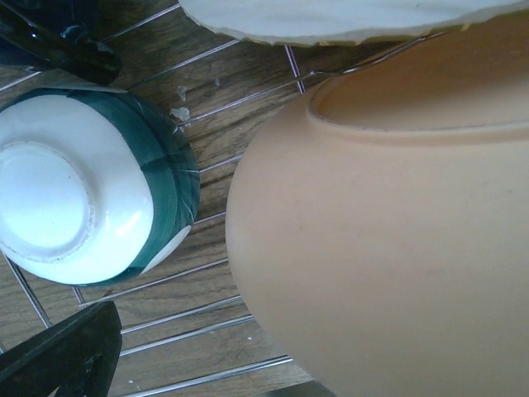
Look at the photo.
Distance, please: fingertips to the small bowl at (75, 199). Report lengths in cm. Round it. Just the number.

11

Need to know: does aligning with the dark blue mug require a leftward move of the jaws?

Yes

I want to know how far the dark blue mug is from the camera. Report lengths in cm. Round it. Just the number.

15

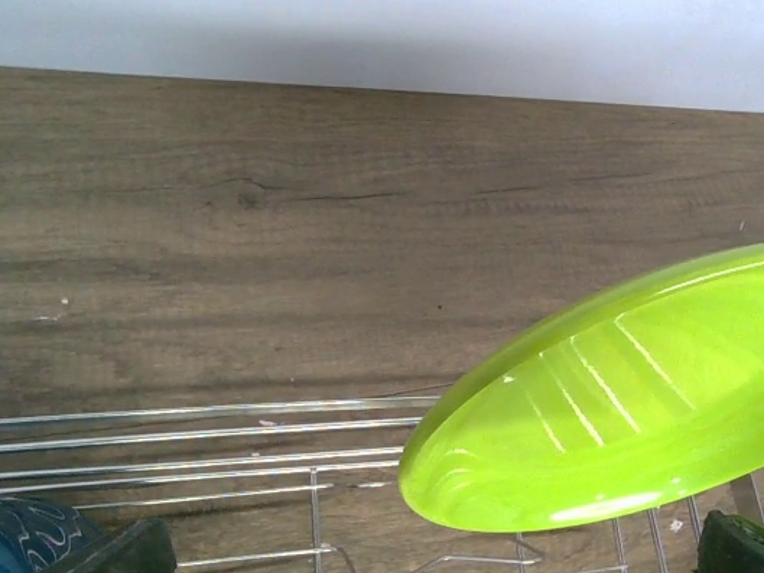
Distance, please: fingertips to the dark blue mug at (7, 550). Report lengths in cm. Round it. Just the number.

17

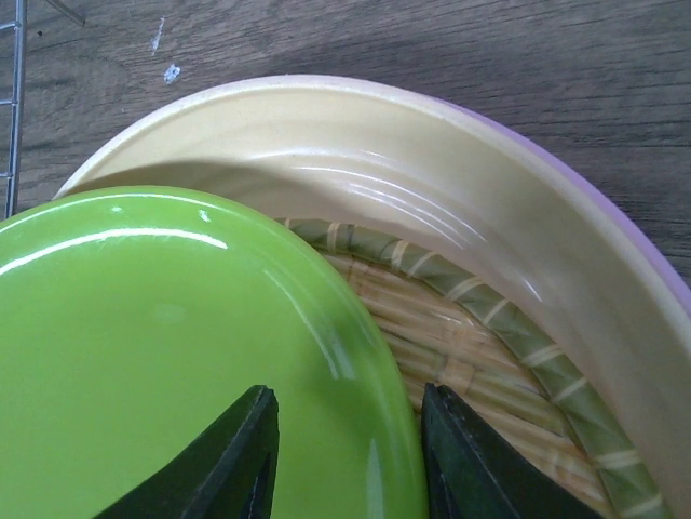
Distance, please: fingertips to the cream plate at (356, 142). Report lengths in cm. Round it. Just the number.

6

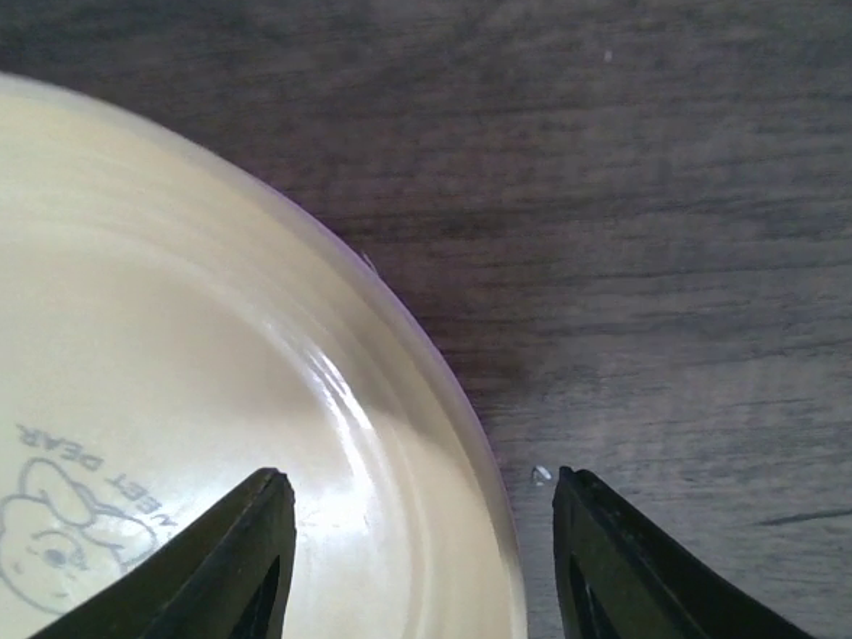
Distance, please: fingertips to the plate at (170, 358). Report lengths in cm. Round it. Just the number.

6

